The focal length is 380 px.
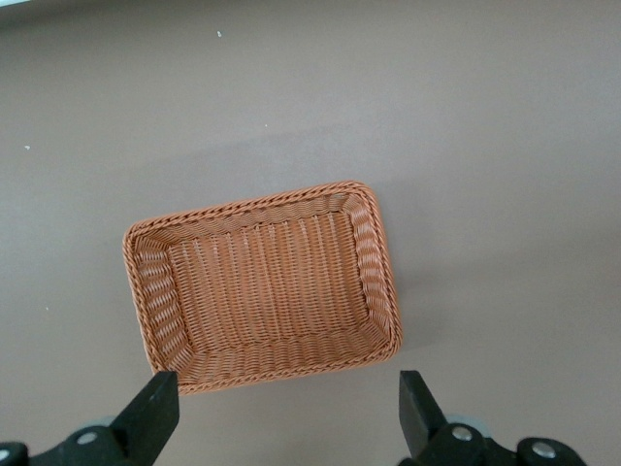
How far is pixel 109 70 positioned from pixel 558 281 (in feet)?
2.36

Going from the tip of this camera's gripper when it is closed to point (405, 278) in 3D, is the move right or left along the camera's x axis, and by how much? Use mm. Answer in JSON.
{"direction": "right", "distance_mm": 144}

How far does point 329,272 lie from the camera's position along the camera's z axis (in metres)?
0.55

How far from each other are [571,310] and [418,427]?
21.41 inches

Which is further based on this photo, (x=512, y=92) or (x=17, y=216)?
(x=17, y=216)

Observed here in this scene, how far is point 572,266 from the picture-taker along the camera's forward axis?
539 millimetres

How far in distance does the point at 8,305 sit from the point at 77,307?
0.11m

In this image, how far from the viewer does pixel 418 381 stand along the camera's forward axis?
139mm

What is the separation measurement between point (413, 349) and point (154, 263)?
0.40 meters

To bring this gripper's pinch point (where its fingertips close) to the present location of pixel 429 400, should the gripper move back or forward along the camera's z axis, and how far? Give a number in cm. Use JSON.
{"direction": "back", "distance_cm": 4.0}

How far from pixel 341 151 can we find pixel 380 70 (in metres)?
0.13

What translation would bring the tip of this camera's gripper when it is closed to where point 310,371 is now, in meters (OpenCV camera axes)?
(0.007, 0.115, 0.332)

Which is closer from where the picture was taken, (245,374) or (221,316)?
(245,374)

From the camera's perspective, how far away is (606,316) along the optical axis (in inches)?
21.35

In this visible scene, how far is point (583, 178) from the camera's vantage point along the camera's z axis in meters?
0.53

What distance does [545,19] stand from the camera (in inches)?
20.39

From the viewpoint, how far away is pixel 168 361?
523mm

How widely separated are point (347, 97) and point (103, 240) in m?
0.42

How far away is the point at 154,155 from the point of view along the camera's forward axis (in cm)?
54.7

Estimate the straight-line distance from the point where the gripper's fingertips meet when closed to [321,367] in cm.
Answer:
34.9

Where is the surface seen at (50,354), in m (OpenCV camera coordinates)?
(-0.404, 0.181, 0.573)

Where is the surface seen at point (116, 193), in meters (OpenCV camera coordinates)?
(-0.291, -0.064, 0.553)

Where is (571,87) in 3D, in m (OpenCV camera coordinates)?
(0.362, -0.210, 0.523)

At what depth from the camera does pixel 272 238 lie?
0.54m
